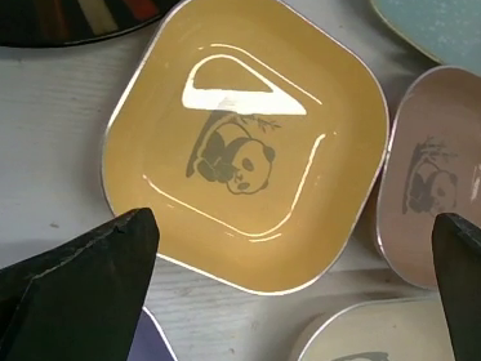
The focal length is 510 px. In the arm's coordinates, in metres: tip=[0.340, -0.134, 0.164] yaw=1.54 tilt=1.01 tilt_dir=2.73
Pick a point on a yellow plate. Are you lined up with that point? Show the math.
Yellow plate: pixel (249, 125)
Spot straight below the gripper: (167, 200)
Gap right in the picture ≈ 0.047 m
Gap up in the picture ≈ 0.043 m
Picture right, in the arm's axes = (cos(yaw), sin(yaw)) = (cos(1.54), sin(1.54)) = (0.031, 1.000)
Picture up, in the arm's axes = (-sin(yaw), cos(yaw)) = (-1.000, 0.031)
Move = gap right × picture right + gap up × picture up = 0.047 × (0.031, 1.000) + 0.043 × (-1.000, 0.031) = (-0.042, 0.048) m
New position = tip + move = (0.340, -0.134) + (-0.042, 0.048) = (0.298, -0.086) m
Length of the move = √((-0.042)² + 0.048²) = 0.064 m
Lined up (within 0.02 m)? 0.064 ≥ 0.02, so no
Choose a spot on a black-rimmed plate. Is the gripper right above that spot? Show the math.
Black-rimmed plate: pixel (17, 9)
Spot straight below the gripper: (167, 200)
Gap right in the picture ≈ -0.072 m
Gap up in the picture ≈ 0.086 m
Picture right, in the arm's axes = (cos(yaw), sin(yaw)) = (cos(1.54), sin(1.54)) = (0.031, 1.000)
Picture up, in the arm's axes = (-sin(yaw), cos(yaw)) = (-1.000, 0.031)
Move = gap right × picture right + gap up × picture up = -0.072 × (0.031, 1.000) + 0.086 × (-1.000, 0.031) = (-0.088, -0.069) m
New position = tip + move = (0.340, -0.134) + (-0.088, -0.069) = (0.252, -0.203) m
Length of the move = √((-0.088)² + (-0.069)²) = 0.112 m
Lined up (within 0.02 m)? 0.112 ≥ 0.02, so no
